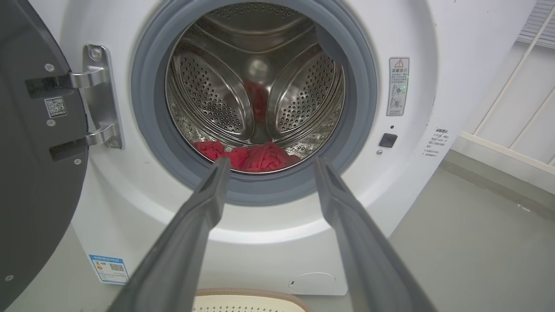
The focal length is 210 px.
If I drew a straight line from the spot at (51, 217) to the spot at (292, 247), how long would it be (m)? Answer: 0.37 m.
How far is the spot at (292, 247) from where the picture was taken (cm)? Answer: 42 cm.
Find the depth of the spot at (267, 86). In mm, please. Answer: 676 mm.
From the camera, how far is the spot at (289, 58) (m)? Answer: 0.64 m.
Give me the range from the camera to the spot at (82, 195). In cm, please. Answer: 33 cm.
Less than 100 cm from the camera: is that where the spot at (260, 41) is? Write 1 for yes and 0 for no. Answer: 1
